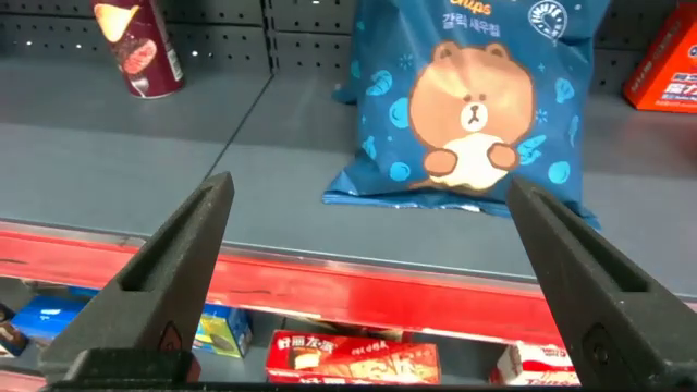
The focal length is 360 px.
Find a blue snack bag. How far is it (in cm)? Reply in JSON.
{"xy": [468, 110], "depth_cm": 24.2}
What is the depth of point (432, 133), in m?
0.249
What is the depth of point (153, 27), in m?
0.377
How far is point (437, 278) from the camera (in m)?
0.248
